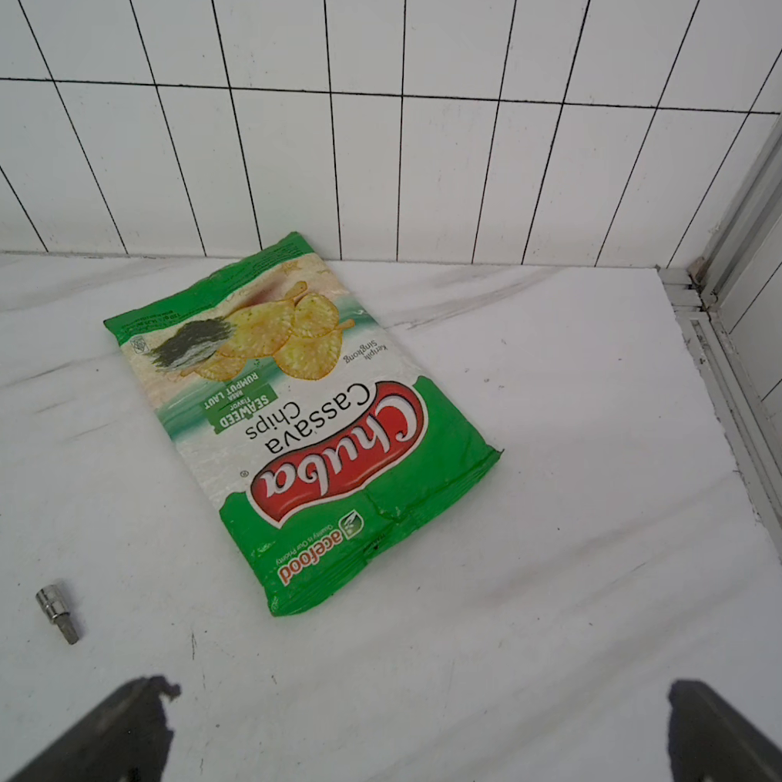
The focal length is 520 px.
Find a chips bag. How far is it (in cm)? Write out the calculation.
Pixel: (320, 437)
Opposite edges: (193, 473), (400, 352)
Size in pixels = sqrt((400 - 193)^2 + (473 - 352)^2) = 240 px
True size ≈ 17.1 cm
Depth = focal length * true size / size in pixels = 520 * 17.1 / 240 = 37.0 cm
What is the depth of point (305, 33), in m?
0.374
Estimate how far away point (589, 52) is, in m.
0.387
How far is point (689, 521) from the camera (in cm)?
36.5
